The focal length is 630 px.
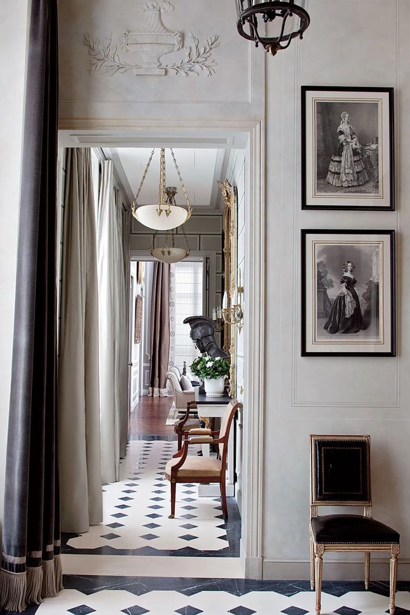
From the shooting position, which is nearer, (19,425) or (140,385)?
(19,425)

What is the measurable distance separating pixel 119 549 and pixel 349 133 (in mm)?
3091

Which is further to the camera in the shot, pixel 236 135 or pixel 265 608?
pixel 236 135

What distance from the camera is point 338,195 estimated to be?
3.89m

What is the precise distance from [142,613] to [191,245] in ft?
24.8

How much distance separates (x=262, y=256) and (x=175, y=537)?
7.09ft

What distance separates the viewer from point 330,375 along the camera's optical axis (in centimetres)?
386

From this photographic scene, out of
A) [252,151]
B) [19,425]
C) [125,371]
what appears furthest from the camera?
[125,371]

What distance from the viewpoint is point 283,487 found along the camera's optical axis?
151 inches

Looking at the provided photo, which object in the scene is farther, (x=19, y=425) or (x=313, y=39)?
(x=313, y=39)

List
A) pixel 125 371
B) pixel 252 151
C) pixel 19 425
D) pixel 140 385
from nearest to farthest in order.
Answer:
pixel 19 425
pixel 252 151
pixel 125 371
pixel 140 385

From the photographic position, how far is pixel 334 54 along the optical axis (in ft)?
13.0

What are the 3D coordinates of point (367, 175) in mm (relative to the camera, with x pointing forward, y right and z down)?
(3905, 1000, -814)

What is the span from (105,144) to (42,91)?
715 mm

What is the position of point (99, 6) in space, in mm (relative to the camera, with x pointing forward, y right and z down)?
(3963, -657, -1874)

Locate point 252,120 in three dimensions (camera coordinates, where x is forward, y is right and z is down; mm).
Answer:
(3912, 289, -1152)

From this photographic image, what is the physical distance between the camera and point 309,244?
3.87 m

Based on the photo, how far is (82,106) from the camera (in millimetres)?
3926

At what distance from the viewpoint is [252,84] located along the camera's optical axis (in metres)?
3.93

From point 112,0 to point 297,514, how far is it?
11.0 ft

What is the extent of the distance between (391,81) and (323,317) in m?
1.54

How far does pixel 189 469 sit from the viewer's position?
497cm

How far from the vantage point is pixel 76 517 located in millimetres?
4554
